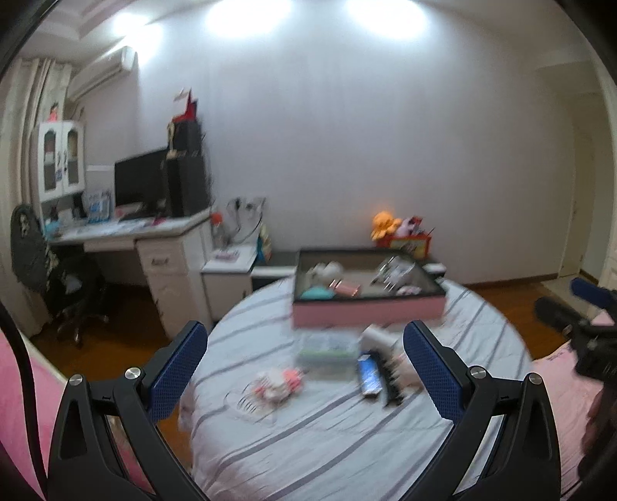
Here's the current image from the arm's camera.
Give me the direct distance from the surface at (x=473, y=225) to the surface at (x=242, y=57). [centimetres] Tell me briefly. It comes to 209 centimetres.
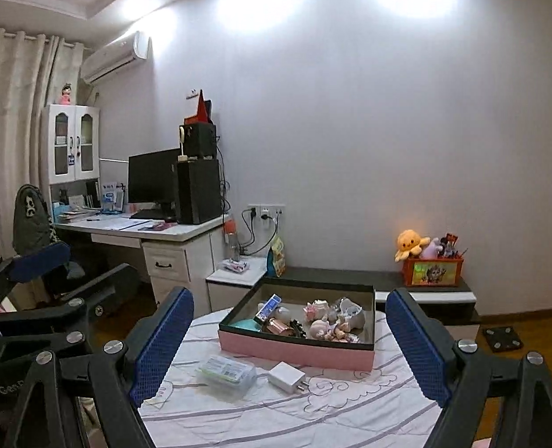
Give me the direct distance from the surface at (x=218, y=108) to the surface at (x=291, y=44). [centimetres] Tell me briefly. It comes to 62 centimetres.
